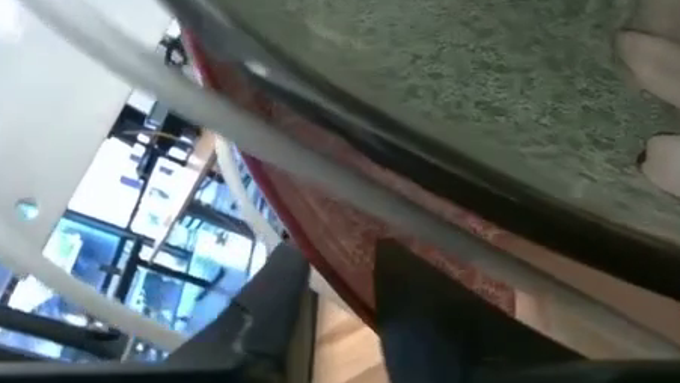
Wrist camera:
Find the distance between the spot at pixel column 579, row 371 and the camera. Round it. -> 4 cm.
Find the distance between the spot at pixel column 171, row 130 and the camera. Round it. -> 368 cm.
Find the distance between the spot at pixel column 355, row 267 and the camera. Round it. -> 10 cm.
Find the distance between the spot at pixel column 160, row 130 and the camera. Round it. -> 367 cm.
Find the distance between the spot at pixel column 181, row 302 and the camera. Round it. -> 433 cm.
